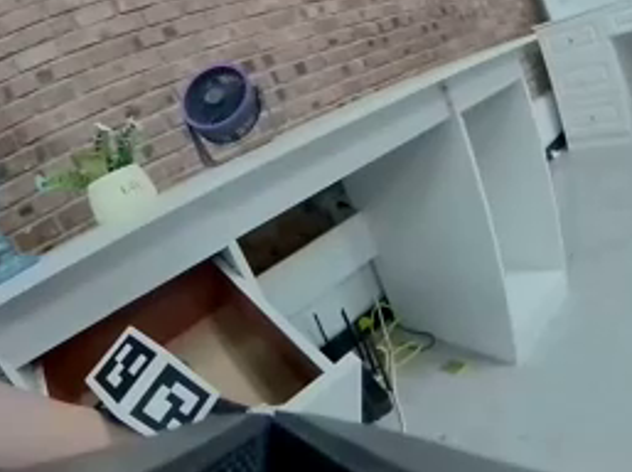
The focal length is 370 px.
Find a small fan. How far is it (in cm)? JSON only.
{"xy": [225, 106], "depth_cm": 69.0}
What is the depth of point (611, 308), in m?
0.791
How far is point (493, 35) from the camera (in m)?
1.656
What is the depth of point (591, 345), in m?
0.736
